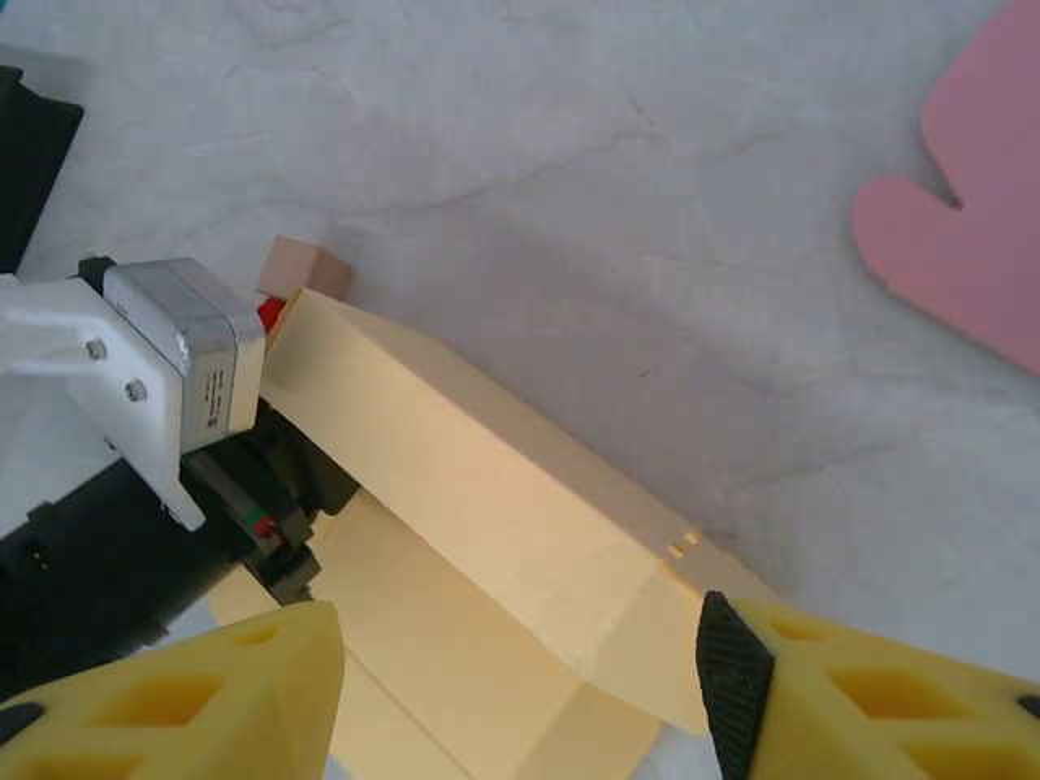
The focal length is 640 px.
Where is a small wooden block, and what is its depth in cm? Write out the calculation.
Location: (298, 264)
Edges: (267, 263), (348, 286)
Apparent span = √((348 - 267)² + (286 - 263)²) = 84 px
Actual span ≈ 4.1 cm
Distance = focal length · actual span / apparent span = 640 · 4.1 / 84 = 31.2 cm
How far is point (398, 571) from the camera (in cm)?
29.0
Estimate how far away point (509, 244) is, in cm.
31.1
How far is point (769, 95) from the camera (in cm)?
28.2
